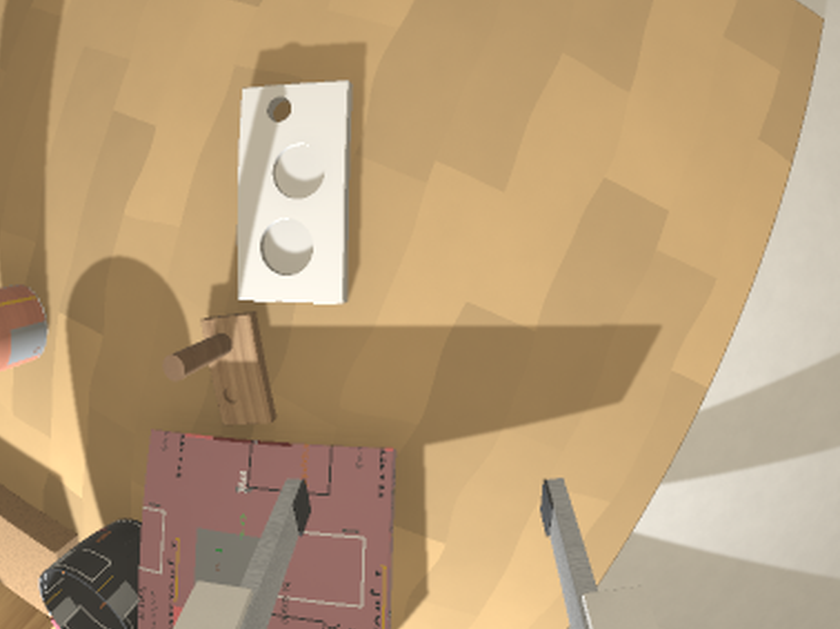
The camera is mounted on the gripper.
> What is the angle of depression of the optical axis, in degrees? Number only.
79
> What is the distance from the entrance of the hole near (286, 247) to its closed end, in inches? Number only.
0.2
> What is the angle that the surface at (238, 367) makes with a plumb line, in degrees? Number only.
89
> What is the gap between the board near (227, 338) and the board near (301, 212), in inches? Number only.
0.3
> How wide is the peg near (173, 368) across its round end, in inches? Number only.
0.5
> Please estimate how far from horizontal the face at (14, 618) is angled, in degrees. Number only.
70
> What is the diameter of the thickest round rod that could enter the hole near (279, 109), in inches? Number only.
0.5
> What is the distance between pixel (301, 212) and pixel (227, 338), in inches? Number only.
3.1
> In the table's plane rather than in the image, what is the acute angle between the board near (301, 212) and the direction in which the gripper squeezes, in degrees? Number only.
87
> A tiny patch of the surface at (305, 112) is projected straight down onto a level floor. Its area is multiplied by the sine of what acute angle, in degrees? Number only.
90
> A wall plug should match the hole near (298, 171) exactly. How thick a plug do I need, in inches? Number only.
1.1
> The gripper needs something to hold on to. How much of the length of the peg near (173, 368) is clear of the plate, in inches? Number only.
2.0
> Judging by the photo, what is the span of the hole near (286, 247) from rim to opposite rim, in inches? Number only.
1.1
